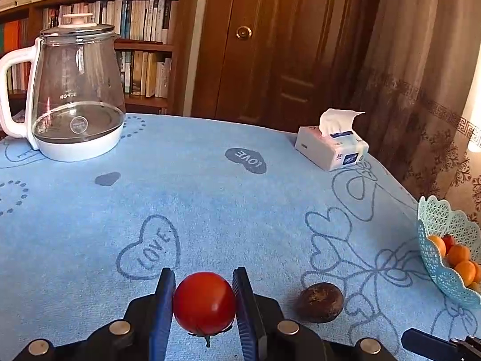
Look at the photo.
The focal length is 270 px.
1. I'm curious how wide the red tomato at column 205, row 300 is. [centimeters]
2.7 centimeters, roughly.
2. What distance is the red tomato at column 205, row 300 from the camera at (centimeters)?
Depth: 10.0 centimeters.
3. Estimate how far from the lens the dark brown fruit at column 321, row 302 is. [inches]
That's 8.0 inches.
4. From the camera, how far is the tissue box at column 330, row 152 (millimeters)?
The tissue box at column 330, row 152 sits about 422 millimeters away.
